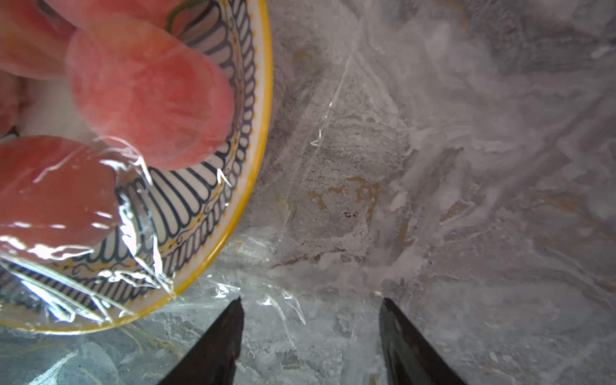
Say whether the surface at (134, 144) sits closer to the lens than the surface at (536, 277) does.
Yes.

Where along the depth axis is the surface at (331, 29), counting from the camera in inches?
Around 4.3 inches.

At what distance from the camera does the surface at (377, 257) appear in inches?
About 4.7 inches.

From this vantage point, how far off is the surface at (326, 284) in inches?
The camera is 4.8 inches from the surface at (326, 284).

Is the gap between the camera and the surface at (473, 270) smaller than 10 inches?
Yes.

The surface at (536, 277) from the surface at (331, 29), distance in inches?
6.3 inches or so.

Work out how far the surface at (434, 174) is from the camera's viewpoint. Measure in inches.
Looks like 4.4 inches.

